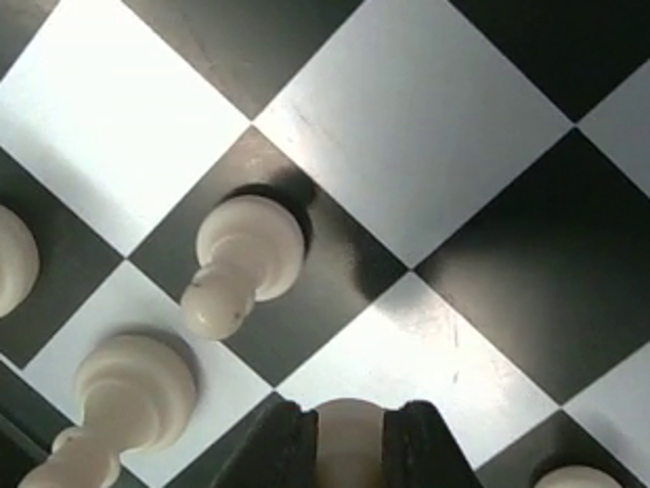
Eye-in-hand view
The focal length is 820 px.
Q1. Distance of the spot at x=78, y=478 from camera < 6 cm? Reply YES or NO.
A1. NO

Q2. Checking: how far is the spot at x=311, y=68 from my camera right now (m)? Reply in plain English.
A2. Relative to the camera, the spot at x=311, y=68 sits at a depth of 0.111 m.

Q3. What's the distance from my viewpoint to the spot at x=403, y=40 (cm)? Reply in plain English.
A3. The estimated depth of the spot at x=403, y=40 from the camera is 10.7 cm.

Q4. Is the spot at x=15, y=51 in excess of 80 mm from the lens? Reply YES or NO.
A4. YES

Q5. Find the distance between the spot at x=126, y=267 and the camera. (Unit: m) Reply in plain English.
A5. The spot at x=126, y=267 has a depth from the camera of 0.131 m.

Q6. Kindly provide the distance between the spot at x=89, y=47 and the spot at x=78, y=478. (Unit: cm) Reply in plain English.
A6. As the crow flies, the spot at x=89, y=47 to the spot at x=78, y=478 is 6.0 cm.

